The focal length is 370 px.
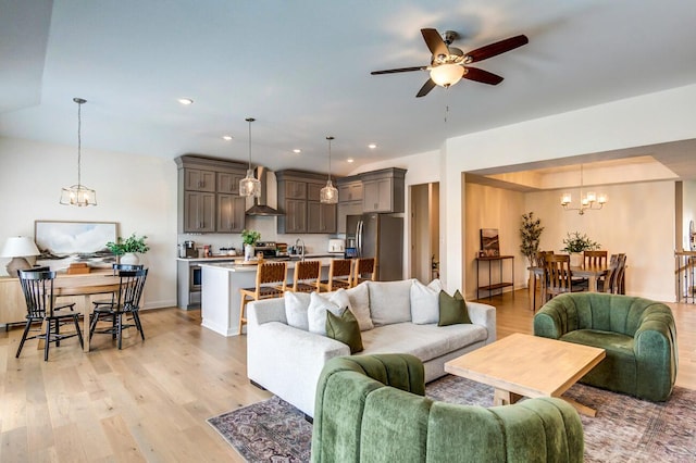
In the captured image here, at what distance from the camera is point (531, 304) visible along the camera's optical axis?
6.80m

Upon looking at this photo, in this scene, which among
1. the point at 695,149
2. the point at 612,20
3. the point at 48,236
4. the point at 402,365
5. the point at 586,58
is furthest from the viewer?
the point at 48,236

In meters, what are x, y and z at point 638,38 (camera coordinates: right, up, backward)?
(2.31, 1.53, -2.95)

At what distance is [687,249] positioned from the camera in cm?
809

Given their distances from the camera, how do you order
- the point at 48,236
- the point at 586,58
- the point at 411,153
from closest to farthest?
1. the point at 586,58
2. the point at 48,236
3. the point at 411,153

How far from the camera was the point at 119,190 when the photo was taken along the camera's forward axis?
20.3ft

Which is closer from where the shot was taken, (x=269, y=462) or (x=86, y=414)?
(x=269, y=462)

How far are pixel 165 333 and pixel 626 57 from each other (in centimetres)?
586

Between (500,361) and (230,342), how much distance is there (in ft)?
10.4

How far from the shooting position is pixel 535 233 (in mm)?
9023

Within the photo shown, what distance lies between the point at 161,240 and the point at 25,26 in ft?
14.4

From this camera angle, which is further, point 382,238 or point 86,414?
point 382,238

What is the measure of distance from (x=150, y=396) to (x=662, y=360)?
4.08 metres

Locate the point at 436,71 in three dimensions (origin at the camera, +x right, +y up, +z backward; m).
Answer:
(0.65, 1.17, -2.71)

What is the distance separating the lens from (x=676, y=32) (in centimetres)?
286

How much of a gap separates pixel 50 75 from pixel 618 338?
19.3ft

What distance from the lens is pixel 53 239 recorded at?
220 inches

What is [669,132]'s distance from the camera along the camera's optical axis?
4.00 metres

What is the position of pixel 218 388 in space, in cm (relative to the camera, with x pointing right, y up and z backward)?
(-112, -135, -320)

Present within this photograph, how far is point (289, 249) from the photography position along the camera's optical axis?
8156 millimetres

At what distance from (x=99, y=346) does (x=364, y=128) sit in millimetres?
4429

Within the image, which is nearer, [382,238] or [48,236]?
[48,236]

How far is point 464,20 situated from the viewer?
8.89 ft
